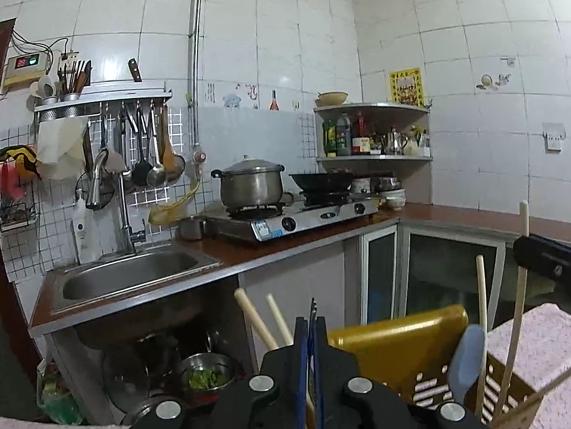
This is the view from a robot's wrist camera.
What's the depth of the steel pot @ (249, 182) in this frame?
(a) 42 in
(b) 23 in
a
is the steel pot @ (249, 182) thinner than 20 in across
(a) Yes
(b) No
a
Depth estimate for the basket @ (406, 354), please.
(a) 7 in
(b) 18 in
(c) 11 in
a
